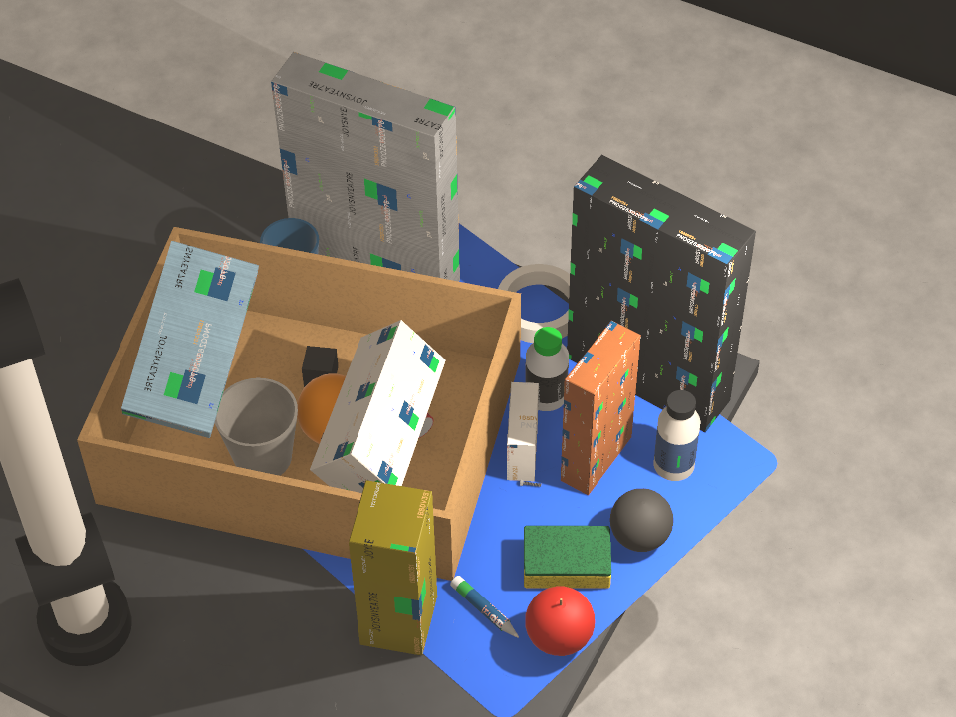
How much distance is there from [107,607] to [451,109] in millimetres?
630

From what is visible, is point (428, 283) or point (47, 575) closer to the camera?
point (47, 575)

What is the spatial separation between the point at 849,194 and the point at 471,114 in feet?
2.129

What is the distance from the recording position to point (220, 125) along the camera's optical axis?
343.9 centimetres

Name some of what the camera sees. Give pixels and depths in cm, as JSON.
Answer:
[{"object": "ball", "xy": [641, 520], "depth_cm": 210.5}]

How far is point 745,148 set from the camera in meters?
3.395

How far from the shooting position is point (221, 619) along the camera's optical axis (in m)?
2.109

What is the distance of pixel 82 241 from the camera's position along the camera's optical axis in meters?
2.423

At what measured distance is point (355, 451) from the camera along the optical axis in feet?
6.791

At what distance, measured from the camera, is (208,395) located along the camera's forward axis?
212.1 cm

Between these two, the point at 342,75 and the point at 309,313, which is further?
the point at 309,313

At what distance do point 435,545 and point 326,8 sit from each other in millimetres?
1742

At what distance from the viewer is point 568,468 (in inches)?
85.85

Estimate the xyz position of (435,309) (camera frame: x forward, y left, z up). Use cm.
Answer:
(226.0, 4.7, 5.5)

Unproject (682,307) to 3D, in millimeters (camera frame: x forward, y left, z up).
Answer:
(2108, -212, 53)

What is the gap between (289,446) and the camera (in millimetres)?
2178

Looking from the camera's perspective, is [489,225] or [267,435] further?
[489,225]

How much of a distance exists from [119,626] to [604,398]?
0.547 metres
